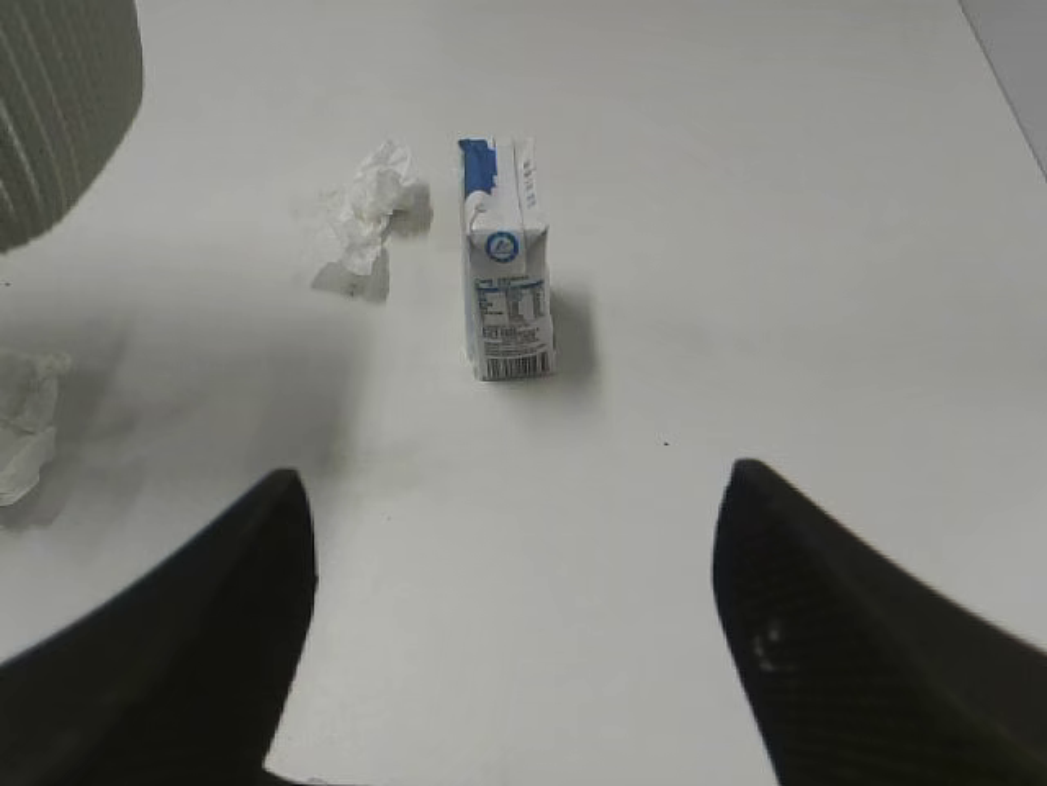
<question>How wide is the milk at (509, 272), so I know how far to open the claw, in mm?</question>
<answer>33mm</answer>
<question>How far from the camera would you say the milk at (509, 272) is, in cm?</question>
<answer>32.0cm</answer>
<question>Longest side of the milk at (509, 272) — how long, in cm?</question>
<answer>10.9cm</answer>
